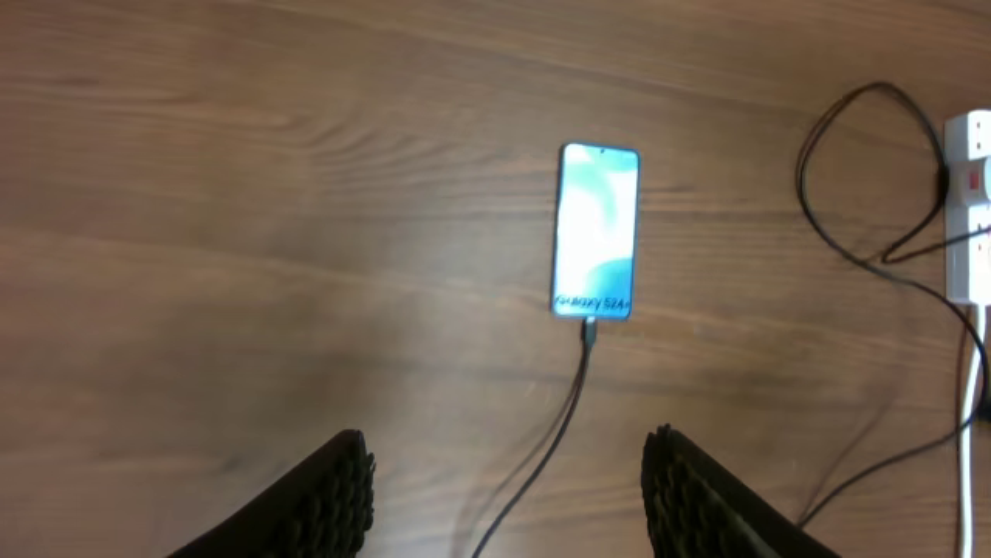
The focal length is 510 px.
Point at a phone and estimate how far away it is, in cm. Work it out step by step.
Location: (600, 168)
Edge pixels: (591, 316), (600, 146)
Span in pixels = sqrt((600 - 591)^2 + (316 - 146)^2) = 170 px
True span ≈ 15.5 cm
Distance from the camera = focal length * true span / span in pixels = 510 * 15.5 / 170 = 46.5 cm
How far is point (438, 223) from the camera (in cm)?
44.0
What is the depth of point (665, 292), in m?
0.480
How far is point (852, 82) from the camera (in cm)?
53.0
